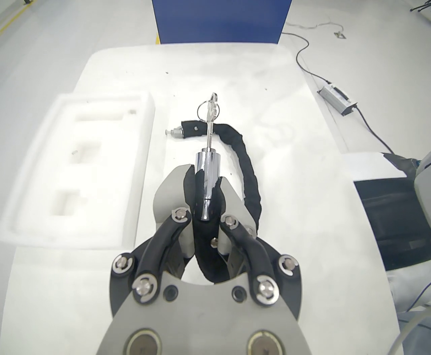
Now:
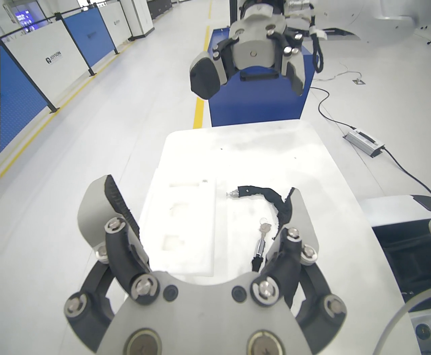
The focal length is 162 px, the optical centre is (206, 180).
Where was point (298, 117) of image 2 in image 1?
[275, 42]
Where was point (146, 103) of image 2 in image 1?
[91, 35]
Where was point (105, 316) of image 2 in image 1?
on the gripper
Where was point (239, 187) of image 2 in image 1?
[183, 123]
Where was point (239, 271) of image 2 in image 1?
hidden
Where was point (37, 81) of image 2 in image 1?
out of view
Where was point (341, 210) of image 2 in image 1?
[317, 157]
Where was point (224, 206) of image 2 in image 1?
[161, 151]
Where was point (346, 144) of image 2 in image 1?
[319, 100]
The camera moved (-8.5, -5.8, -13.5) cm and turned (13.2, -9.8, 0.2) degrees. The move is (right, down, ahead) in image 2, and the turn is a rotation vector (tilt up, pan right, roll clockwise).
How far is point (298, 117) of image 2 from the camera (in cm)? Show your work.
Same point in image 1: (275, 42)
Lens distortion: too large to triangulate
Estimated depth ≈ 70.6 cm
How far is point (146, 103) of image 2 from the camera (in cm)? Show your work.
Same point in image 1: (91, 35)
Lens distortion: too large to triangulate
Estimated depth ≈ 219.1 cm
